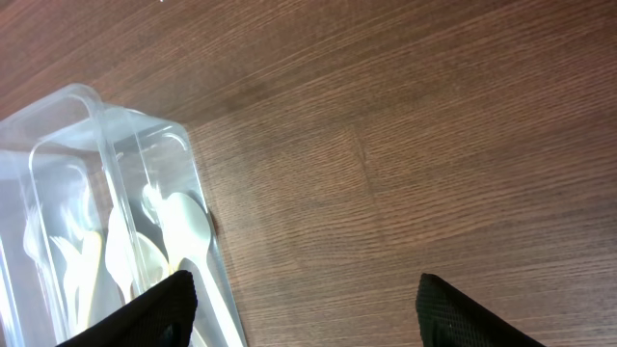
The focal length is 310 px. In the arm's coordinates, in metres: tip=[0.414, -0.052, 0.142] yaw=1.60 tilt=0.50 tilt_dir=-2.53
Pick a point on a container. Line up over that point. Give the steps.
Container: pixel (91, 152)
Going straight down, the gripper lands at: (362, 215)
Error right in the picture ≈ -0.281 m
Error up in the picture ≈ 0.049 m
Picture right, in the arm's axes = (cos(yaw), sin(yaw)) = (cos(1.60), sin(1.60)) = (-0.029, 1.000)
Picture up, in the arm's axes = (-sin(yaw), cos(yaw)) = (-1.000, -0.029)
Move = error right × picture right + error up × picture up = -0.281 × (-0.029, 1.000) + 0.049 × (-1.000, -0.029) = (-0.041, -0.282) m
Target = tip + move = (0.414, -0.052) + (-0.041, -0.282) = (0.373, -0.334) m
Length of the move = √((-0.041)² + (-0.282)²) = 0.285 m
Lined up to begin with (within 0.02 m)? 0.285 ≥ 0.02, so no
